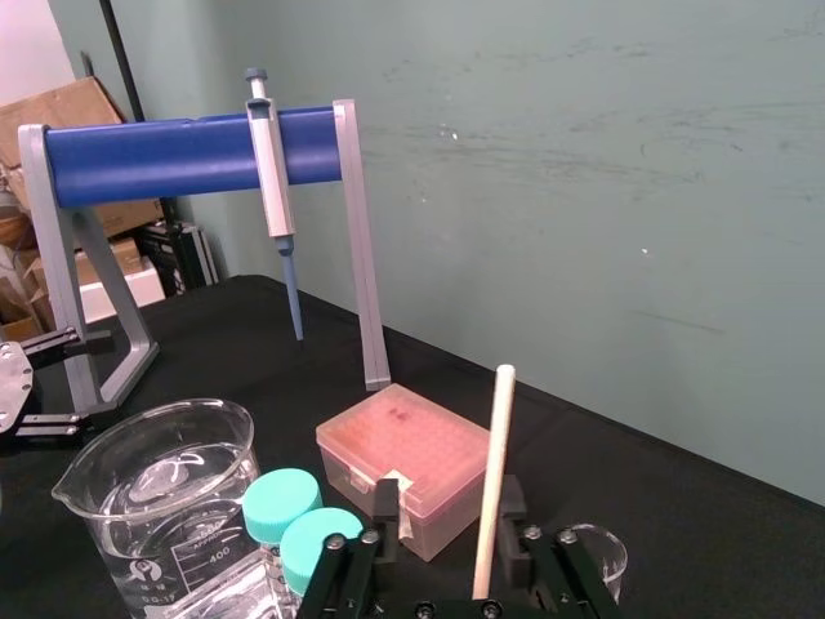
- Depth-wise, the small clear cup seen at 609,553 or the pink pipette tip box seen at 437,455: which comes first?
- The small clear cup.
